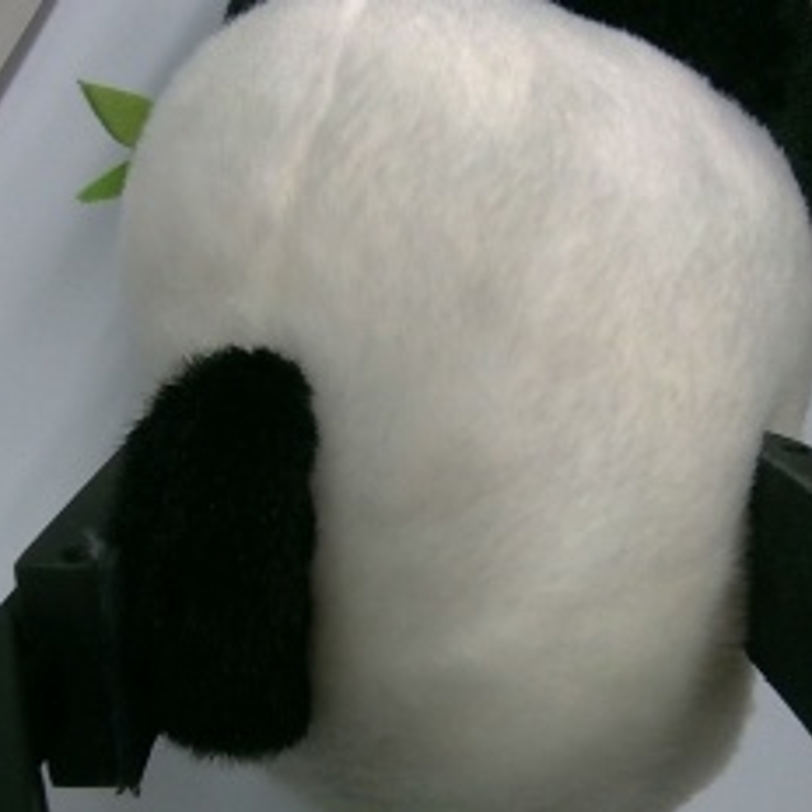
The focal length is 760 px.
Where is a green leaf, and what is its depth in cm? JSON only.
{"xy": [120, 110], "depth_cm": 25.9}
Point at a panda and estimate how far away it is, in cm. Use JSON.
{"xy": [477, 201], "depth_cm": 6.8}
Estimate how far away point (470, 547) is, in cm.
7.0
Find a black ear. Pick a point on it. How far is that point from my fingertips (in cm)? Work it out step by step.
Where the fingertips would meet: at (460, 464), depth ~ 11.2 cm
Black ear: at (215, 505), depth ~ 6.8 cm
Forward = object depth - fingertip depth = 6.8 - 11.2 = -4.4 cm
Right of the fingertips ~ -2.6 cm
Down from the fingertips ~ 0.1 cm
Straight-line distance = sqrt(forward**2 + right**2 + down**2) = sqrt((-4.4)**2 + (-2.6)**2 + 0.1**2) = 5.1 cm
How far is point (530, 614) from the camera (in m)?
0.071
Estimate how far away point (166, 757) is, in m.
0.165
